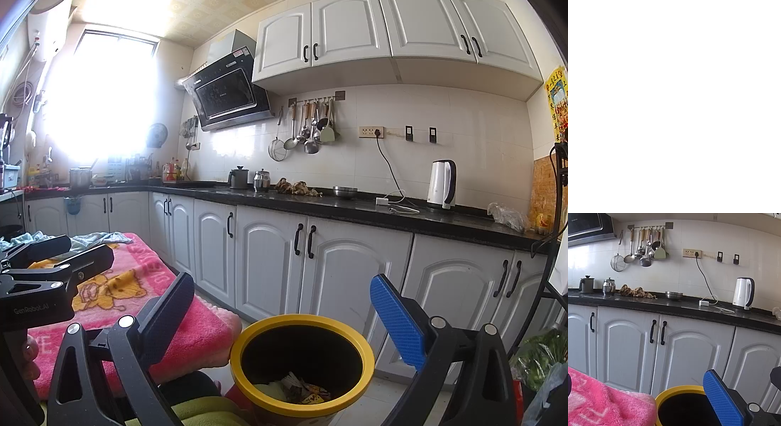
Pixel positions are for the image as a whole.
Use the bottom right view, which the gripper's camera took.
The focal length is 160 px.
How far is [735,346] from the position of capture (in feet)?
2.605

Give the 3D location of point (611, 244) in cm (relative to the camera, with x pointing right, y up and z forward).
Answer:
(-58.2, 75.8, 140.0)

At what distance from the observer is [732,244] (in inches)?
48.42

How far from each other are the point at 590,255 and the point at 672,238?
870 mm

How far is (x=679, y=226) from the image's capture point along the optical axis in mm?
1282

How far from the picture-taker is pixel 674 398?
49.6cm

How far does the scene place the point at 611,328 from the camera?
90.5 centimetres

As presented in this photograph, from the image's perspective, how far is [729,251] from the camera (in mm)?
1246

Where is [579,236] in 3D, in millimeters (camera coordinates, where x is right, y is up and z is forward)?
(-935, 909, 1336)

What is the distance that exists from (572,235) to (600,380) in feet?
4.997

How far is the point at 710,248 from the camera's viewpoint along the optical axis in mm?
1270

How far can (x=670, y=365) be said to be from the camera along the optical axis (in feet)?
2.869

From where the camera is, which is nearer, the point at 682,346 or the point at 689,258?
the point at 682,346

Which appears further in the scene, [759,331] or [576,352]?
[576,352]

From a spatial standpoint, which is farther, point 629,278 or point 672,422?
point 629,278

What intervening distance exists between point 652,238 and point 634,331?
35.79 inches

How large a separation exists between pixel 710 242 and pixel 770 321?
2.735ft

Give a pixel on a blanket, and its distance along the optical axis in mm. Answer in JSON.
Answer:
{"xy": [578, 412], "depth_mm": 254}
